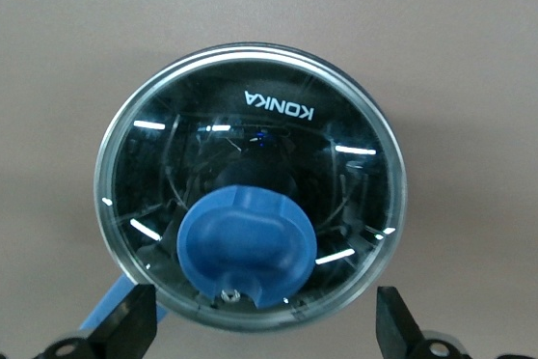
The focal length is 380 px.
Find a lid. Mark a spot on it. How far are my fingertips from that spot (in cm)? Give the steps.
Where the fingertips would meet: at (267, 293), depth ≈ 16.4 cm
Lid: at (251, 177), depth ≈ 20.2 cm
Ahead = object depth - fingertip depth = 20.2 - 16.4 = 3.8 cm
Right of the fingertips ≈ -1.1 cm
Down from the fingertips ≈ -4.9 cm
Total distance = √(ahead² + right² + down²) = √(3.8² + (-1.1)² + (-4.9)²) = 6.3 cm
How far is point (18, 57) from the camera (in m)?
0.267
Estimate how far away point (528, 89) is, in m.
0.285
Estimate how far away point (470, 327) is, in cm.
34.5
